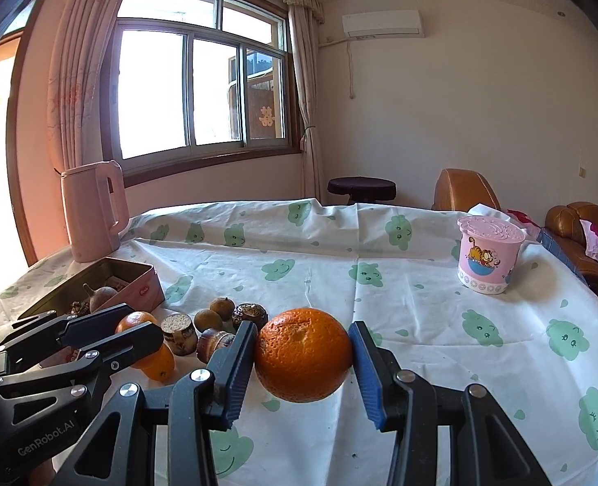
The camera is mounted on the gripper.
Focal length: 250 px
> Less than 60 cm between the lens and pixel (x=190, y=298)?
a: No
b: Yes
b
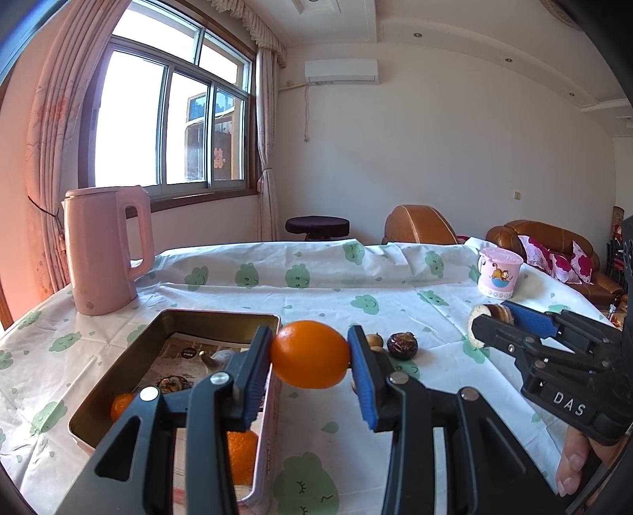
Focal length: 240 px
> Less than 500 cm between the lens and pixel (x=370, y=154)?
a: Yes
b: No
a
